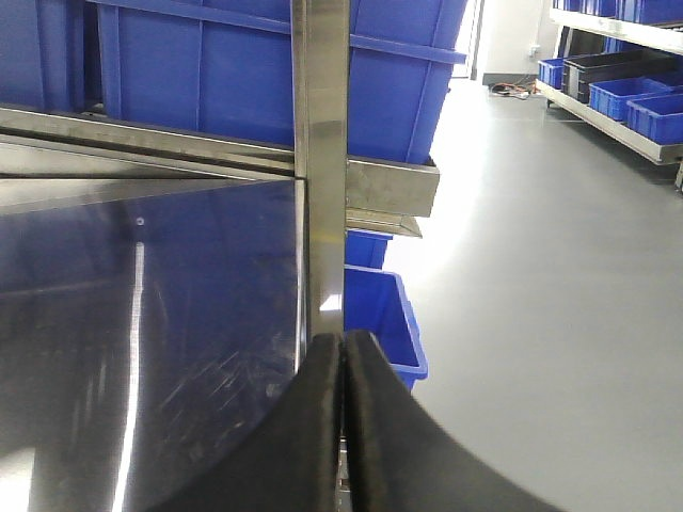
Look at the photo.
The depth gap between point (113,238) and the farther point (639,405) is 0.94 metres.
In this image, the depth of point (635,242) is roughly 2.32 metres.
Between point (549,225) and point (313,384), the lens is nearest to point (313,384).
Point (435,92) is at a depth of 0.72 metres.
